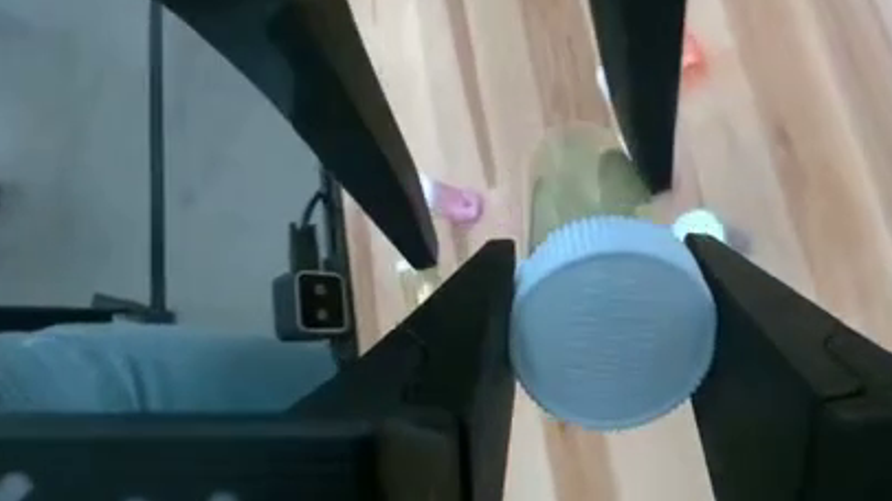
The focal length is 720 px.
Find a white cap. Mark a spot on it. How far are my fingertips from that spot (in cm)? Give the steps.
Where the fingertips would meet: at (588, 269), depth ~ 10.9 cm
White cap: at (611, 306), depth ~ 8.6 cm
Ahead = object depth - fingertip depth = 8.6 - 10.9 = -2.3 cm
Right of the fingertips ~ 0.1 cm
Down from the fingertips ~ 0.1 cm
Distance = sqrt(ahead**2 + right**2 + down**2) = sqrt((-2.3)**2 + 0.1**2 + 0.1**2) = 2.3 cm
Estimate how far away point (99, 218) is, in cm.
217.0
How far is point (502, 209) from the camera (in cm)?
48.5
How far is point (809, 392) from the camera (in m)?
0.064
